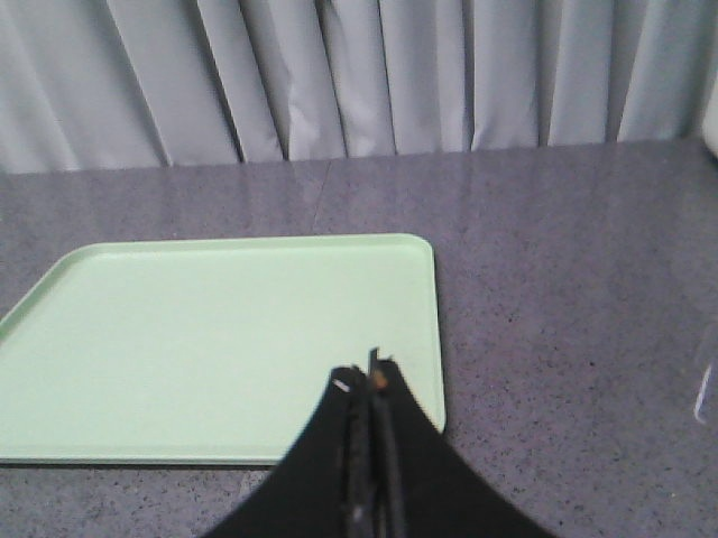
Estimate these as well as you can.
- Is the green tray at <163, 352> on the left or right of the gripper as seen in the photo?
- For the green tray at <163, 352>, it's left.
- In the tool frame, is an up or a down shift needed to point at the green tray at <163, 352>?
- Shift down.
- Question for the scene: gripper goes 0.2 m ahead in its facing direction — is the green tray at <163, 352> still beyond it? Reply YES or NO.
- YES
